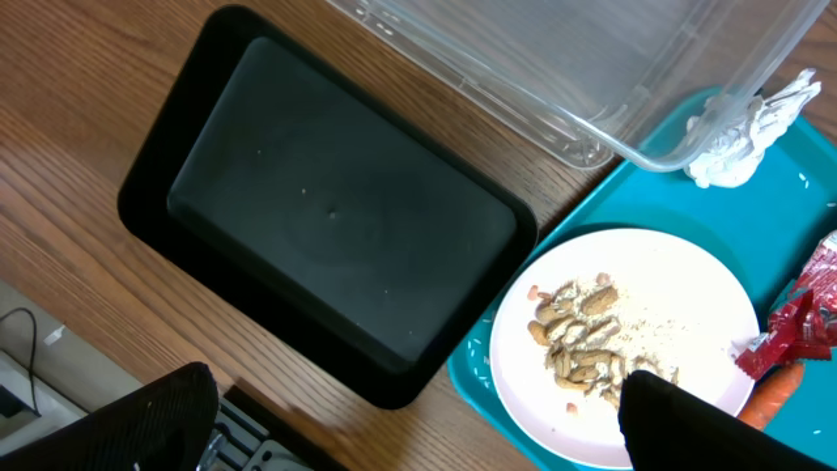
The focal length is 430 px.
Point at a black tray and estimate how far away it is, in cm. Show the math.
Location: (292, 194)
Endpoints: (165, 103), (472, 321)
Apparent size = √((472 - 165)² + (321 - 103)²) = 377 px
True size ≈ 27.2 cm
Depth = focal length × true size / apparent size = 430 × 27.2 / 377 = 31.0 cm
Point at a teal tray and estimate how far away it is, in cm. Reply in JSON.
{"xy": [772, 216], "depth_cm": 29.6}
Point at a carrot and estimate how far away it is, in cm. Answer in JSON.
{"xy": [777, 387], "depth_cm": 29.9}
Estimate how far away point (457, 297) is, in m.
0.33
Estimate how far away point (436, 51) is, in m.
0.31
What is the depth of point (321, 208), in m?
0.34
